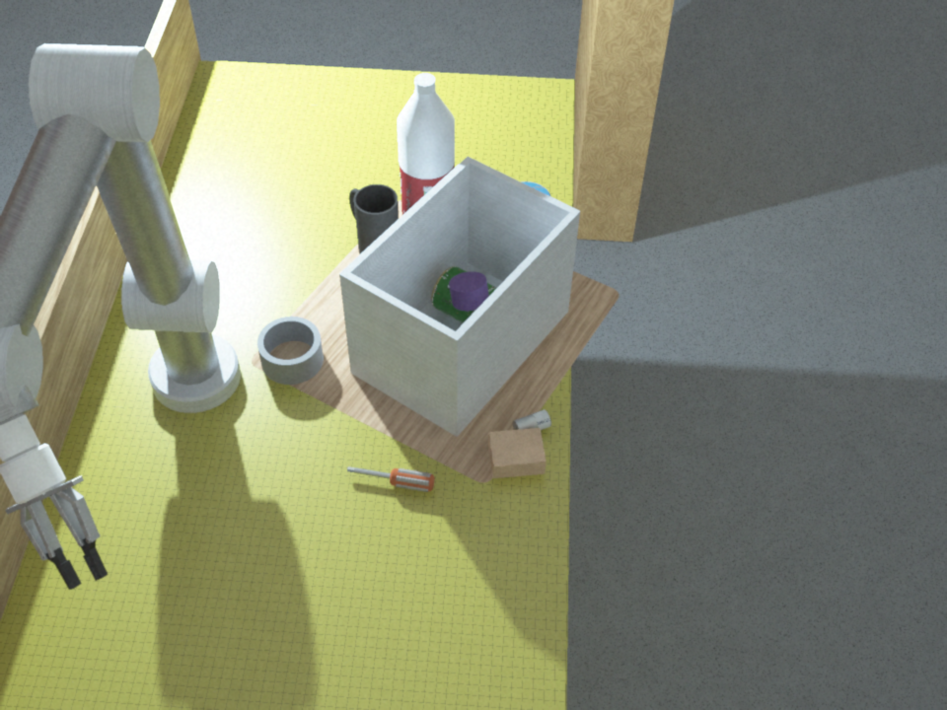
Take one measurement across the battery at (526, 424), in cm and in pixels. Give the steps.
Real span ≈ 5.4 cm
Opposite edges: (514, 429), (548, 417)
Span in pixels = √((548 − 514)² + (429 − 417)²) = 36 px
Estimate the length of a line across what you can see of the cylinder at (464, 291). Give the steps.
Real span ≈ 5.4 cm
Opposite edges: (451, 294), (487, 288)
Span in pixels = √((487 − 451)² + (294 − 288)²) = 36 px
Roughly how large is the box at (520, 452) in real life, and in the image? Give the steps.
Real span ≈ 7.8 cm
Opposite edges: (489, 455), (544, 450)
Span in pixels = √((544 − 489)² + (455 − 450)²) = 55 px
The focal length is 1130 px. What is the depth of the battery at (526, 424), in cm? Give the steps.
Distance from the camera = focal length × real span / span in pixels = 1130 × 5.4 / 36 = 169.5 cm
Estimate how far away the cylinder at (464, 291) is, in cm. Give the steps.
Distance from the camera = focal length × real span / span in pixels = 1130 × 5.4 / 36 = 169.5 cm
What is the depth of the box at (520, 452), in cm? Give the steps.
Distance from the camera = focal length × real span / span in pixels = 1130 × 7.8 / 55 = 160.3 cm
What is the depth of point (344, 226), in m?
1.915
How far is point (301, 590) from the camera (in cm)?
148.9
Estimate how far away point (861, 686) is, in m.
2.327
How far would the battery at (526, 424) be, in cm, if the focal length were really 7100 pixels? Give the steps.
Distance from the camera = focal length × real span / span in pixels = 7100 × 5.4 / 36 = 1065.0 cm
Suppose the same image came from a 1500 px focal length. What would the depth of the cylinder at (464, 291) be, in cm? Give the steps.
Distance from the camera = focal length × real span / span in pixels = 1500 × 5.4 / 36 = 225.0 cm
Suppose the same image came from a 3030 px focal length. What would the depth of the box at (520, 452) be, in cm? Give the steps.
Distance from the camera = focal length × real span / span in pixels = 3030 × 7.8 / 55 = 429.7 cm
